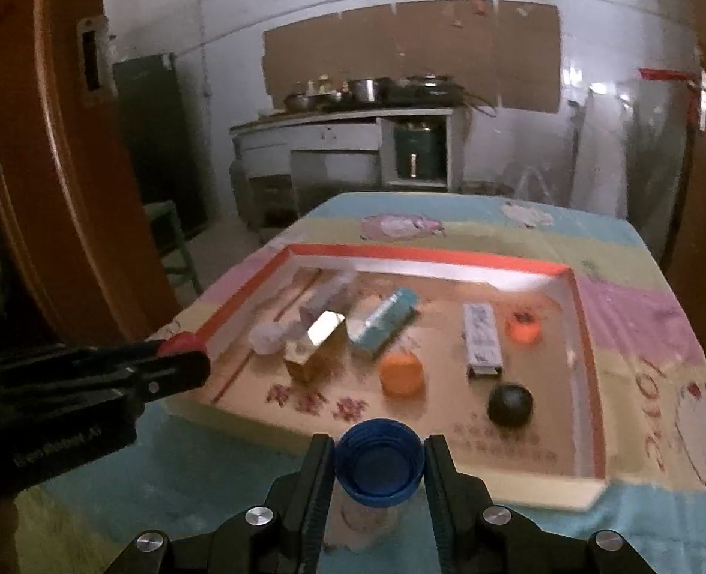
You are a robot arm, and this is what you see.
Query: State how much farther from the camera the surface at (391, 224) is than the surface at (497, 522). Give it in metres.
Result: 0.462
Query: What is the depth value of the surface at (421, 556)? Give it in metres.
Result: 0.145
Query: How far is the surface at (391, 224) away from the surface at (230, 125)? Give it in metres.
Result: 2.460
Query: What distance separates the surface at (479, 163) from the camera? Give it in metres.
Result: 1.933
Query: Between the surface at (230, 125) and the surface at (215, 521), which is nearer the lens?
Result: surface at (215, 521)
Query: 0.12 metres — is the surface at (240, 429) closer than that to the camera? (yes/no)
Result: No.
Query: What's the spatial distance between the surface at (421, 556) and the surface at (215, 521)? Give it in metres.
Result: 0.120
